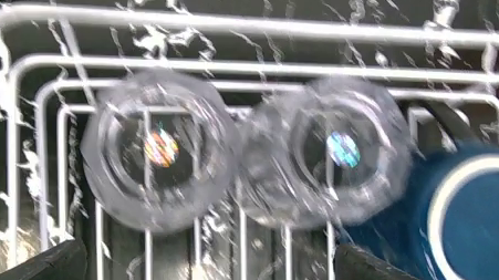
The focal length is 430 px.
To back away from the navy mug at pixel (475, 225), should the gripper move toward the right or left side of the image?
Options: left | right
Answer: left
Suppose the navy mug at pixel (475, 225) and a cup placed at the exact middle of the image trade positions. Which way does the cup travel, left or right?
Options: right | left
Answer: right
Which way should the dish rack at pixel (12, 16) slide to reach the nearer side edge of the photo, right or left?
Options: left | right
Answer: left
